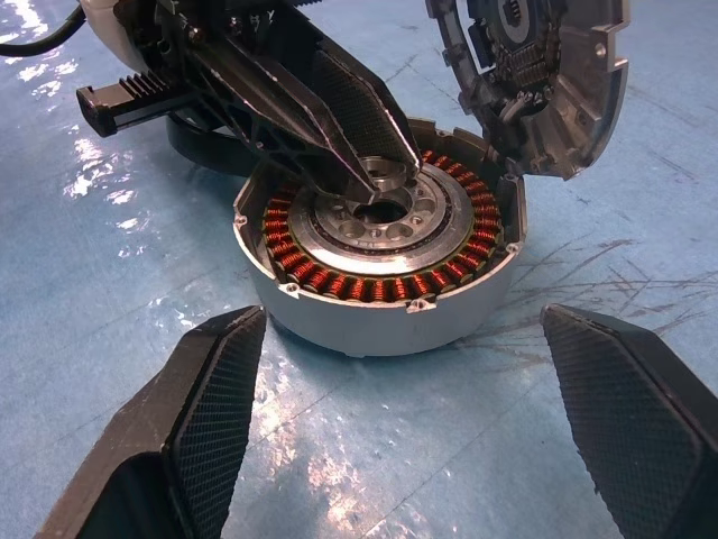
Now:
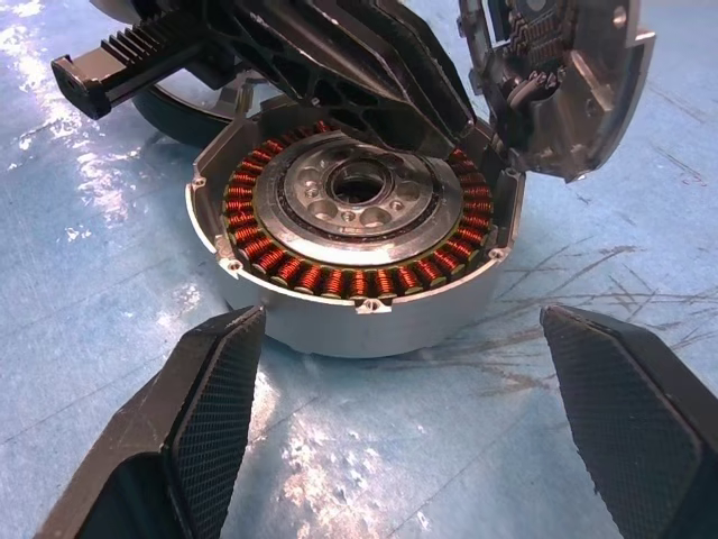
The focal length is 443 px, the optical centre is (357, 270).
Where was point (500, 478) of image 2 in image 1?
[515, 439]
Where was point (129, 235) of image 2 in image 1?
[182, 248]
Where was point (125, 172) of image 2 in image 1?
[173, 196]
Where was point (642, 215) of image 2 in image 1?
[638, 212]
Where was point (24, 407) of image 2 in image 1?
[106, 391]
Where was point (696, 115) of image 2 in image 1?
[688, 120]
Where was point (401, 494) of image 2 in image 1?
[428, 454]
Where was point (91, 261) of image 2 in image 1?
[152, 271]
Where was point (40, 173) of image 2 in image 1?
[103, 200]
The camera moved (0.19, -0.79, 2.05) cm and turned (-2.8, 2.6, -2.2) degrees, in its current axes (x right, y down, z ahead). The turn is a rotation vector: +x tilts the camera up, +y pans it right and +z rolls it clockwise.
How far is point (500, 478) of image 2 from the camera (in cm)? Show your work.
In image 1: (515, 439)
Lens distortion: small
With the camera's turn undone = (515, 439) rotated by (2.8, -2.6, 2.2) degrees = (484, 418)
Shift in y = 418 - 478 = -60 px
Pixels from centre = 418 - 270 = 148 px
Depth = (focal length * move down - pixels from centre * move ahead) / shift = (443 * (-0.79) - 148 * 2.05) / (-60) = (-349.97 - 303.4) / (-60) = -653.37 / (-60) = 10.9 cm
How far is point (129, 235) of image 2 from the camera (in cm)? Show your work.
In image 1: (182, 248)
Lens distortion: small
With the camera's turn undone = (182, 248) rotated by (2.8, -2.6, 2.2) degrees = (159, 218)
Shift in x = 159 - 129 = 30 px
Pixels from centre = 159 - 357 = -198 px
Depth = (focal length * move right - pixels from centre * move ahead) / shift = (443 * 0.19 - (-198) * 2.05) / 30 = (84.17 - (-405.9)) / 30 = 490.07 / 30 = 16.3 cm
